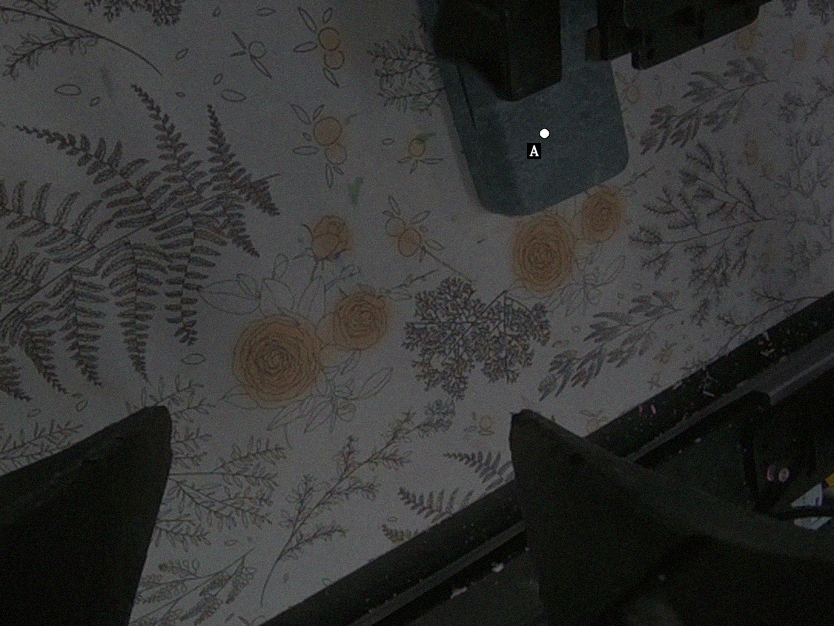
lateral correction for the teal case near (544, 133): right
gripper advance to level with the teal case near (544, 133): 5.9 inches
